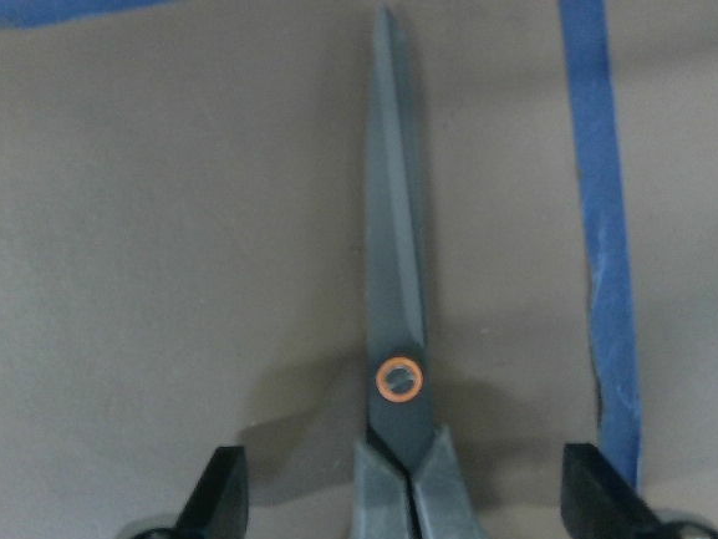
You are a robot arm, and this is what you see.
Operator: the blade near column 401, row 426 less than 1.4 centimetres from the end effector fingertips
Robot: no
